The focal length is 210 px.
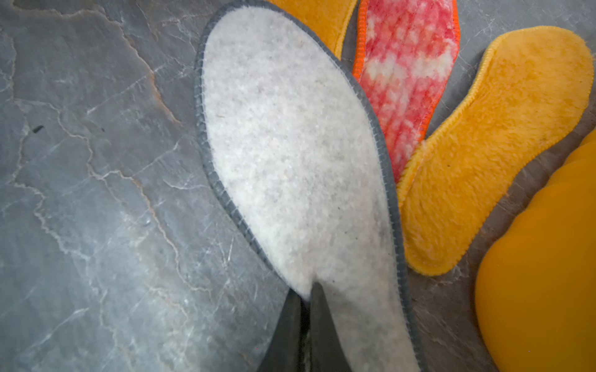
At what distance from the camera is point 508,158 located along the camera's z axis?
12.8cm

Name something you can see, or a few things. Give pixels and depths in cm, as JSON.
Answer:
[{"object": "orange-yellow insole", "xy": [484, 144], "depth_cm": 12.8}, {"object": "tabletop", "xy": [80, 193], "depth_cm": 9.6}, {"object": "red speckled insole", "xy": [406, 80], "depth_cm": 13.2}]

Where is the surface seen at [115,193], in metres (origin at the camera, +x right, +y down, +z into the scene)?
(-0.088, 0.006, 0.098)

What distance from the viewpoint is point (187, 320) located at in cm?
9.1

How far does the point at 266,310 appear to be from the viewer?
0.096 meters

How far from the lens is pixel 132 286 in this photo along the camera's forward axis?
91 mm

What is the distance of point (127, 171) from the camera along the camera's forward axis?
4.00 inches

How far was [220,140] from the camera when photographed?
0.299 feet

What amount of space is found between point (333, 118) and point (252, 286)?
84 millimetres

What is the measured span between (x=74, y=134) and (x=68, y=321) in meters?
0.077

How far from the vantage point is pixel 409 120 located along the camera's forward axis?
125 mm

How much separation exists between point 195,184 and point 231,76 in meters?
0.052

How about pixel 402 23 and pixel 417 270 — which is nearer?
pixel 417 270

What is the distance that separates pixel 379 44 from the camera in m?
0.134

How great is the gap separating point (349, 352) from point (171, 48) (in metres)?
0.169

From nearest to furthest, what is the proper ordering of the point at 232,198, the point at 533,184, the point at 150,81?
1. the point at 232,198
2. the point at 150,81
3. the point at 533,184

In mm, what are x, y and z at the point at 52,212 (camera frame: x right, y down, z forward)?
(-110, 13, 93)

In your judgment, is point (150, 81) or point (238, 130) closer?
point (238, 130)
